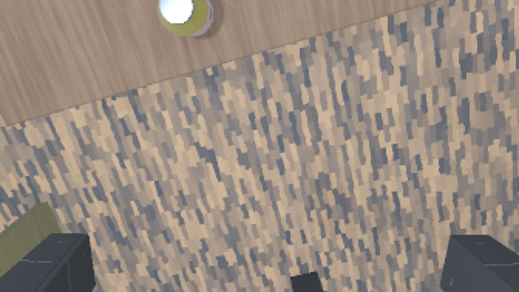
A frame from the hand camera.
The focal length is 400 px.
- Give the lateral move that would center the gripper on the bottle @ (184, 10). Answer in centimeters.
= 5.7 left
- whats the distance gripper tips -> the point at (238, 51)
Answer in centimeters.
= 44.3
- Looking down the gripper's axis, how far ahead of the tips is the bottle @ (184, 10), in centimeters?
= 29.8
